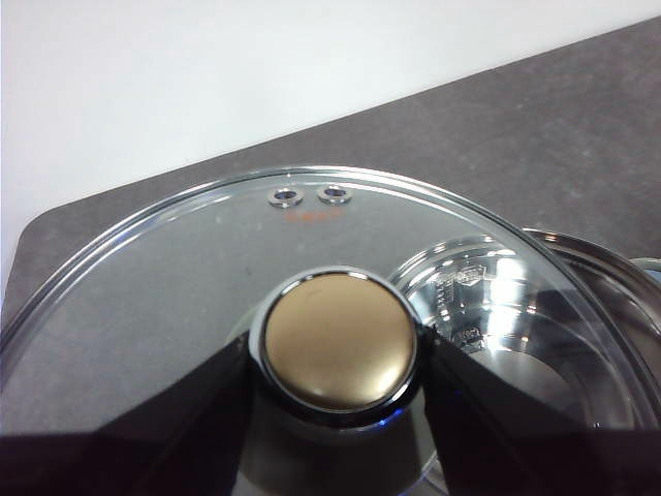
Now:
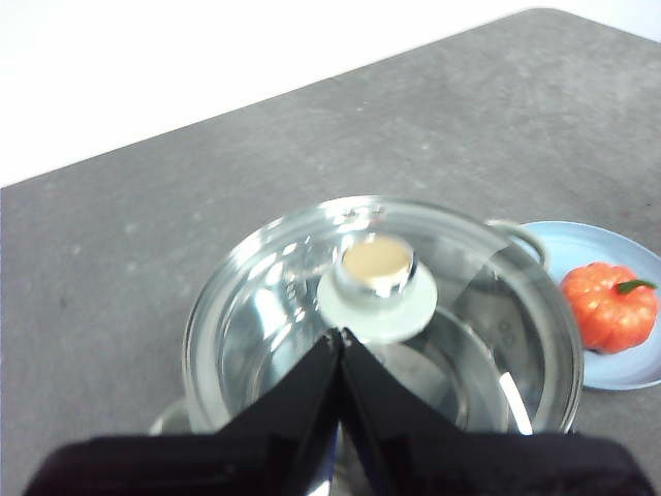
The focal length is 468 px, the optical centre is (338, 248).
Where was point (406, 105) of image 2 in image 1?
[570, 105]
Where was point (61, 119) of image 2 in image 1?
[250, 109]
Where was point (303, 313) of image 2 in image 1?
[450, 314]
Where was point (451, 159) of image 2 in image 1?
[614, 170]
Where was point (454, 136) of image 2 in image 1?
[621, 144]
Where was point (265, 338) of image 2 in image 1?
hidden
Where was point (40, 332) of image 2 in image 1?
[231, 293]
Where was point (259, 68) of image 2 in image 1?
[422, 62]
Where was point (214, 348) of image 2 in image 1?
hidden
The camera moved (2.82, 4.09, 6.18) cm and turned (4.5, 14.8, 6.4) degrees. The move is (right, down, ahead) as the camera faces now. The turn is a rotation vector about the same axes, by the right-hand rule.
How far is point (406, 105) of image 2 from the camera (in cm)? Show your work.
Match in image 1: (570, 105)
Lens distortion: small
With the camera's turn undone = (570, 105) rotated by (-4.5, -14.8, -6.4) degrees = (418, 138)
Disparity in y = 138 − 105 = 33 px
Pixels from centre = 138 − 248 = -110 px
Depth = (focal length × move down − pixels from centre × move ahead) ÷ disparity = (468 × 4.09 − (-110) × 6.18) ÷ 33 = (1914.12 − (-679.8)) ÷ 33 = 2593.92 ÷ 33 = 78.6 cm
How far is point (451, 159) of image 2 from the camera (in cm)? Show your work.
Match in image 1: (614, 170)
Lens distortion: small
With the camera's turn undone = (614, 170) rotated by (-4.5, -14.8, -6.4) degrees = (461, 193)
Disparity in y = 193 − 159 = 34 px
Pixels from centre = 193 − 248 = -55 px
Depth = (focal length × move down − pixels from centre × move ahead) ÷ disparity = (468 × 4.09 − (-55) × 6.18) ÷ 34 = (1914.12 − (-339.9)) ÷ 34 = 2254.02 ÷ 34 = 66.3 cm
